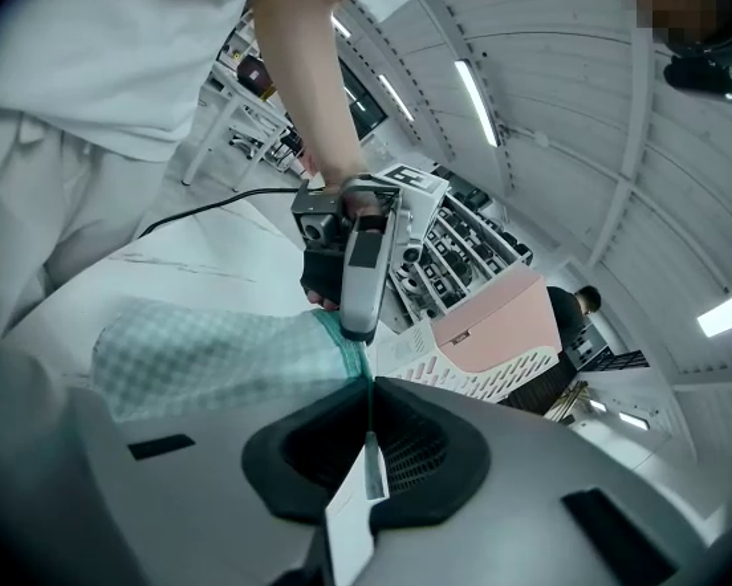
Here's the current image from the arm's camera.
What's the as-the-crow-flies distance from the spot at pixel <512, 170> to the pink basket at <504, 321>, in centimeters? It's about 365 centimeters.
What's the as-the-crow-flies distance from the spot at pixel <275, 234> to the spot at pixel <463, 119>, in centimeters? It's about 390 centimeters.
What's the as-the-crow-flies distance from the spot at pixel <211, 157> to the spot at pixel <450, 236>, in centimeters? It's about 351 centimeters.
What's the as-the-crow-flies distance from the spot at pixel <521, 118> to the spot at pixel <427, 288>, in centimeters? It's about 267 centimeters.
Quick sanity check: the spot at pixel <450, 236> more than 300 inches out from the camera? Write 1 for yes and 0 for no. 0
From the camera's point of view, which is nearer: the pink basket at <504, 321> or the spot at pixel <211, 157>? The pink basket at <504, 321>.
